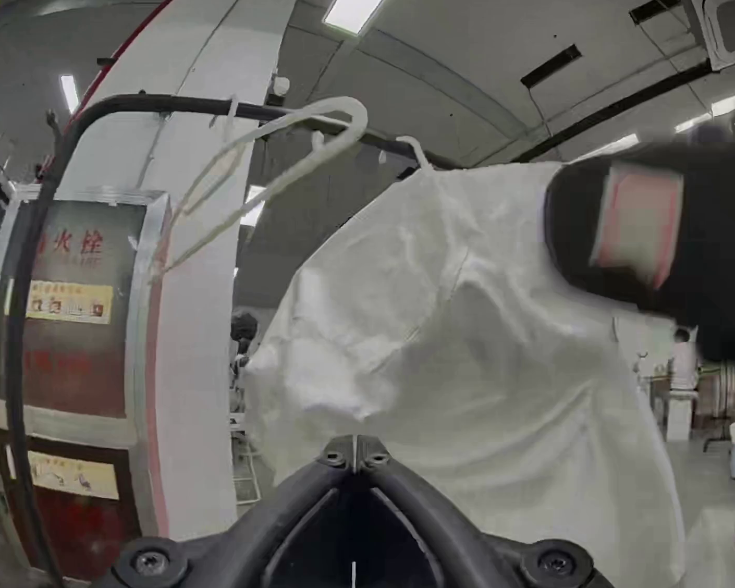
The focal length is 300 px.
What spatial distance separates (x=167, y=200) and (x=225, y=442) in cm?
92.3

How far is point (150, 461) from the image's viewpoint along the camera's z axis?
0.665m

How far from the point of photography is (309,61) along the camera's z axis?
2.669m

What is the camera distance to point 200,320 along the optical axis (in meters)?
1.023

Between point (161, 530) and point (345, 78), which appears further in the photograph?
point (345, 78)

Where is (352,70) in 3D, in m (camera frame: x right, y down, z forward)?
(-0.144, -2.700, 2.942)

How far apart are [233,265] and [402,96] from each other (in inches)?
138.76

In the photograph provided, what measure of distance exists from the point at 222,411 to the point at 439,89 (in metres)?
4.190

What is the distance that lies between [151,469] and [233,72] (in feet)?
6.522

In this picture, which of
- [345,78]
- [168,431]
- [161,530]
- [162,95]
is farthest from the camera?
[345,78]

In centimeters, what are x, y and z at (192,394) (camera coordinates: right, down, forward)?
(-65.1, 37.0, 93.7)

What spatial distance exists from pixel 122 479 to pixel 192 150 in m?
1.360

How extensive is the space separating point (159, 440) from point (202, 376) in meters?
0.302

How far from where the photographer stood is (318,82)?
297.1cm

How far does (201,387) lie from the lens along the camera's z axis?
96.6 centimetres

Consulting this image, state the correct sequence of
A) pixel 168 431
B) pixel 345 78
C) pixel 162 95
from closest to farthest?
pixel 162 95
pixel 168 431
pixel 345 78

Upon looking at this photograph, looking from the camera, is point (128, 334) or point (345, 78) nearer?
point (128, 334)

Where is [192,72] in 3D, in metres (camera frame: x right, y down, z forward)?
(-0.960, -1.270, 1.180)

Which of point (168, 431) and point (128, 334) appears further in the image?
point (168, 431)

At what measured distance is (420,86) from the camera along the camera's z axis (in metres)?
3.223

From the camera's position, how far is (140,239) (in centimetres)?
77.7

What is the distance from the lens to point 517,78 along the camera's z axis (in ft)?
9.987

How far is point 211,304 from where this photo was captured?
1.062m
